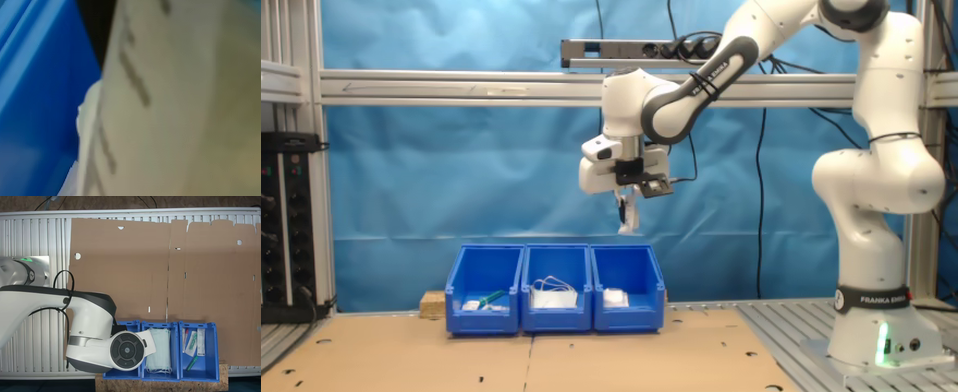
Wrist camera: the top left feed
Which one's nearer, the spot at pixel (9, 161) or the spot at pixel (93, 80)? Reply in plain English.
Looks like the spot at pixel (9, 161).
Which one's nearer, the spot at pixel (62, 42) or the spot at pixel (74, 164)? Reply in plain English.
Looks like the spot at pixel (62, 42).
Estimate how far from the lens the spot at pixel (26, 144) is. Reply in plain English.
Depth: 10.8 inches.
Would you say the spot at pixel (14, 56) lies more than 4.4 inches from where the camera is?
yes
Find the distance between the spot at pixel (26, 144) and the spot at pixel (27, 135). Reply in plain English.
It's about 0.2 inches.
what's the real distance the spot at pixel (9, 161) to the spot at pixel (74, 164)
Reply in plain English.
Best guess: 3.6 inches.
